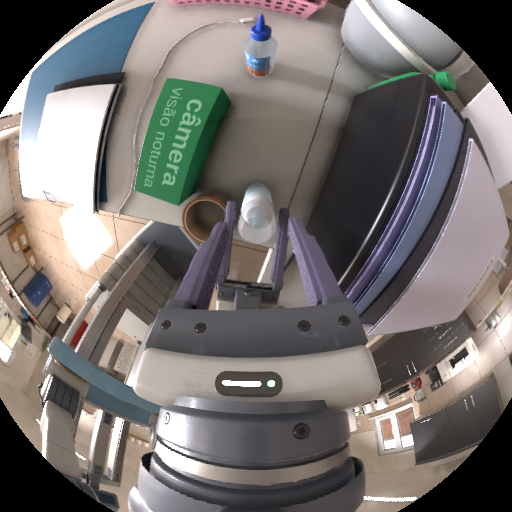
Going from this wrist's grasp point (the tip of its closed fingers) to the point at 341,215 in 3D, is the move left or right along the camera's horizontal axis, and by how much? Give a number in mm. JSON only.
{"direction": "right", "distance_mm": 98}

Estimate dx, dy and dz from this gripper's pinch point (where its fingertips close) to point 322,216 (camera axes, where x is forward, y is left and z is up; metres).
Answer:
(0.069, -0.093, 0.029)

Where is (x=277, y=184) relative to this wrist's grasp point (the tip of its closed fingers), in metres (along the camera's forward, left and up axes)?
(0.094, -0.032, 0.085)

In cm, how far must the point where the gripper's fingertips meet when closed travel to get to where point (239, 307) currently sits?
9.9

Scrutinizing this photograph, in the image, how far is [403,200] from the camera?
0.093 metres

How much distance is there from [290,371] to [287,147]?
270mm

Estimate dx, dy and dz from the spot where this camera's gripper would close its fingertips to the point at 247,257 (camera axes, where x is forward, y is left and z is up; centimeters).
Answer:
(109.2, 6.3, -3.8)

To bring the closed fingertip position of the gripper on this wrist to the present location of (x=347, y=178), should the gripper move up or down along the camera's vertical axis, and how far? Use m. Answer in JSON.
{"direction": "up", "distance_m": 0.067}

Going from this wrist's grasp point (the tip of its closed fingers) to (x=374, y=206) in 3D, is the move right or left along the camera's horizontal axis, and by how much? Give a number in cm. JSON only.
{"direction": "right", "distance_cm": 10.5}

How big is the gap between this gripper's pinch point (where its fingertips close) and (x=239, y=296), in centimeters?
8.5

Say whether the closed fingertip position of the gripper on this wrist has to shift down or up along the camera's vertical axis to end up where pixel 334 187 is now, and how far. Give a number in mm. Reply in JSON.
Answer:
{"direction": "up", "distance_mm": 66}

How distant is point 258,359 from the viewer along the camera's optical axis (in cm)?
4.7

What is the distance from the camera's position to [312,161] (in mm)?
236

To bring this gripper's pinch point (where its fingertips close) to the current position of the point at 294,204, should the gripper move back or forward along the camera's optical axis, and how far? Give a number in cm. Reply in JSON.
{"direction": "forward", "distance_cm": 11.3}

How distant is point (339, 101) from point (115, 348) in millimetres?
3996

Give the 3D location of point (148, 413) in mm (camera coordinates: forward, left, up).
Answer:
(382, 405, -593)

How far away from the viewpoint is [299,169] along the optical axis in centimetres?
24.5

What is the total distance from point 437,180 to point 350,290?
121 millimetres

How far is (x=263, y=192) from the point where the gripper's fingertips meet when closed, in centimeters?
7.0

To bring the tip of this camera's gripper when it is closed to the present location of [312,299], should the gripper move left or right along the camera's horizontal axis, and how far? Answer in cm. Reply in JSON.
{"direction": "right", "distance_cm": 2.7}
